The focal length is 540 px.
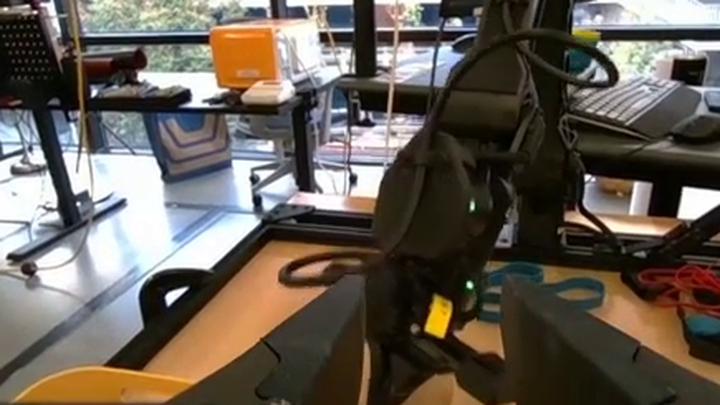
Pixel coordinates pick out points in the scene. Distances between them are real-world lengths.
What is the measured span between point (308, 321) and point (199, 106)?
6.839 feet

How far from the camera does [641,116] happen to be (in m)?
0.94

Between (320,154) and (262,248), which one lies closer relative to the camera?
(262,248)

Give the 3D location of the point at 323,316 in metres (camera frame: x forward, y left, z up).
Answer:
(0.084, 0.006, -0.018)

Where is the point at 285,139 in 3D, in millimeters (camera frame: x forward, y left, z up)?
(2604, 354, 302)

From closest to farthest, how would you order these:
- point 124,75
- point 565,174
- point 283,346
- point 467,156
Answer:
point 283,346 < point 467,156 < point 565,174 < point 124,75

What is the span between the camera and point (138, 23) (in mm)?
3629

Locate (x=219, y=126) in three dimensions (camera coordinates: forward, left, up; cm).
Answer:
(354.8, 91.2, 49.5)

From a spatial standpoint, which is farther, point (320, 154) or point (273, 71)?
point (320, 154)

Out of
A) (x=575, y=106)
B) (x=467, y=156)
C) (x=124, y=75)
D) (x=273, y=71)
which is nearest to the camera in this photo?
(x=467, y=156)

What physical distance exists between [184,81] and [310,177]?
688mm

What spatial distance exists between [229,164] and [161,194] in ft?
1.69

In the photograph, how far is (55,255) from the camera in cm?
266.5

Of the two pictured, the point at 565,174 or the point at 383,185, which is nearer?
the point at 383,185

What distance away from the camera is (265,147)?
3634 millimetres

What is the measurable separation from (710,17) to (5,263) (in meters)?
3.93

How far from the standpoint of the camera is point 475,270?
382 millimetres

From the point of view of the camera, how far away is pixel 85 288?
7.783 ft

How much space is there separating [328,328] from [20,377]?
216.8cm

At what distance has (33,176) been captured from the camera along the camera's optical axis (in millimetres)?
3614

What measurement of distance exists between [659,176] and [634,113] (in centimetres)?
17.8

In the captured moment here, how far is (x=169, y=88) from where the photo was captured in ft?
7.33

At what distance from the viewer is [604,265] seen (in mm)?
622
